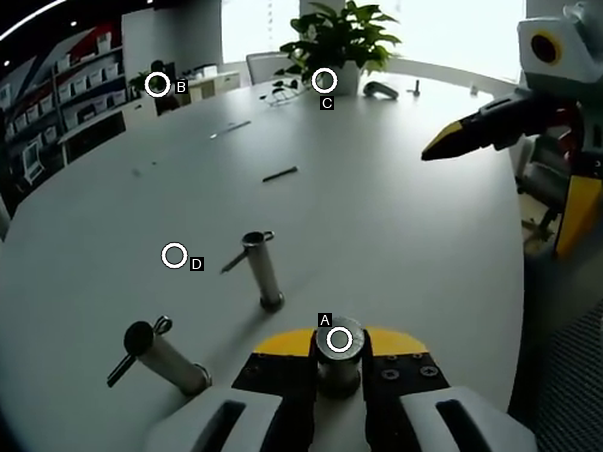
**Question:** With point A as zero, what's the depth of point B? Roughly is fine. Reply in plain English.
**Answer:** Point B sits deeper in the scene than point A, by 102 inches.

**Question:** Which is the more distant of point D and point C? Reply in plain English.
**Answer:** Of point D and point C, the more distant from the viewpoint is point C.

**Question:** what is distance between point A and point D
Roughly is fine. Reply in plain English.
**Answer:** The Euclidean distance from point A to point D measures 8 inches.

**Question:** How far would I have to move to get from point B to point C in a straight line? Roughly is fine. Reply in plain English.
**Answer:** A string stretched from point B to point C would measure 123 inches.

